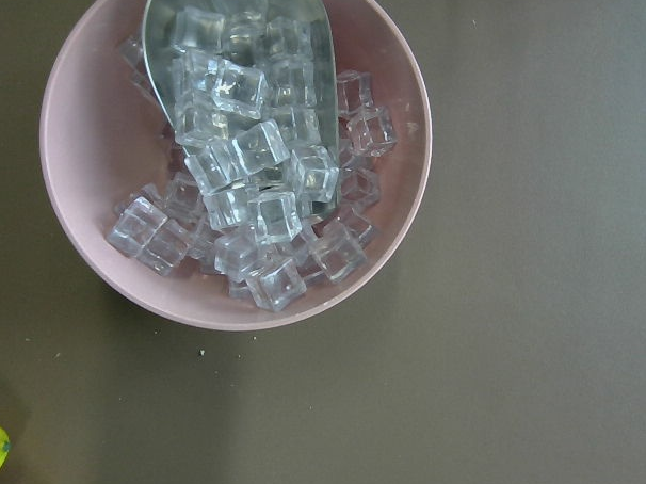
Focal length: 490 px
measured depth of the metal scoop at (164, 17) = 25 centimeters.
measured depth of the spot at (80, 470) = 34 centimeters.
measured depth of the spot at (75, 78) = 26 centimeters.
